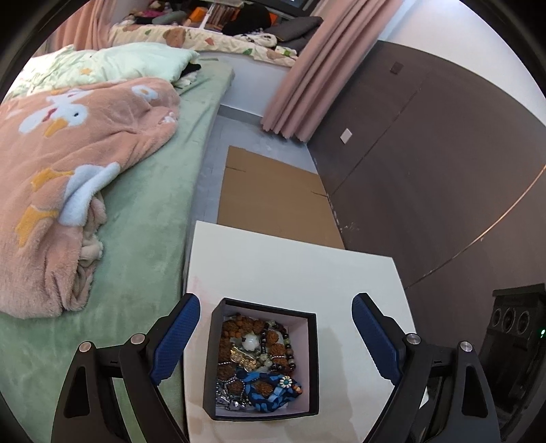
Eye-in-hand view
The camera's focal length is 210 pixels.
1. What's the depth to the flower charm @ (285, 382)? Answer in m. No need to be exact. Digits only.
0.17
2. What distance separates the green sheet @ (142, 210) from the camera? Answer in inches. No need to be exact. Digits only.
10
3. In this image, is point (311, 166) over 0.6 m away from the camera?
Yes
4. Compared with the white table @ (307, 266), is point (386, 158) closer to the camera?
No
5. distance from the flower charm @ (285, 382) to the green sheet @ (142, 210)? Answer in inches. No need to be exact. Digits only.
11
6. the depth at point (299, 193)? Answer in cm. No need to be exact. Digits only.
122
